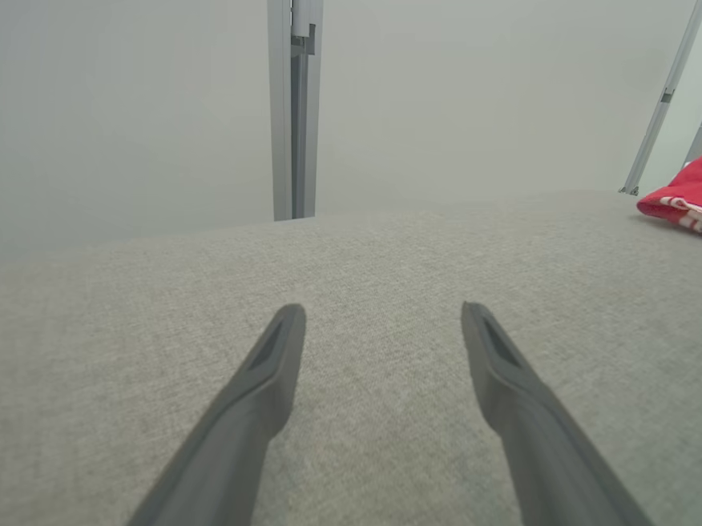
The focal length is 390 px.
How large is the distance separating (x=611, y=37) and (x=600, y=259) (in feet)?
2.480

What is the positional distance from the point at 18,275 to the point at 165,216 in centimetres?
33.2

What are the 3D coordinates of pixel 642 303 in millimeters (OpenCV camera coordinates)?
(151, 22, 192)

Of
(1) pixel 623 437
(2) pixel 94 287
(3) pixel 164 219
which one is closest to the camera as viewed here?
(1) pixel 623 437

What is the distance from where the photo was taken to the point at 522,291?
0.638ft

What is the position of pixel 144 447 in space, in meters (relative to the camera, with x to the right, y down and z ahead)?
(-0.056, 0.050, 0.112)

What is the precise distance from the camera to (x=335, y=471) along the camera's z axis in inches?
4.23

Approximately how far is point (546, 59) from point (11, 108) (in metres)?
0.772

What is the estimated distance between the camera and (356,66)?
0.550m

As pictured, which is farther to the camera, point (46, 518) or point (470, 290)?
point (470, 290)

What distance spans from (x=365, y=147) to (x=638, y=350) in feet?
1.701

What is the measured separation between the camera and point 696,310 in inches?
7.54

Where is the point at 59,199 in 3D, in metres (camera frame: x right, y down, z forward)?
(-0.312, -0.068, 0.448)

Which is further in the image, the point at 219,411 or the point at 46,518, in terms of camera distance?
the point at 46,518

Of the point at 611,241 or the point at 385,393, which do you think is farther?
the point at 611,241

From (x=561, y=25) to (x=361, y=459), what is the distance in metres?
0.821

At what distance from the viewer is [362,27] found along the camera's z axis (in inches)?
20.74

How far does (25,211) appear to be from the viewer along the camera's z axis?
43.8cm

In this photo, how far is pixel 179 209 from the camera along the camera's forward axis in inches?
20.47

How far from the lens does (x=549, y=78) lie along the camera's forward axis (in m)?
0.710

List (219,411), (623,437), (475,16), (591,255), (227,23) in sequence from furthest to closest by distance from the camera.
(475,16)
(227,23)
(591,255)
(623,437)
(219,411)

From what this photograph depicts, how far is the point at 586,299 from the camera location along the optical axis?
0.190m

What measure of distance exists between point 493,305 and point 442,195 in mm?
583
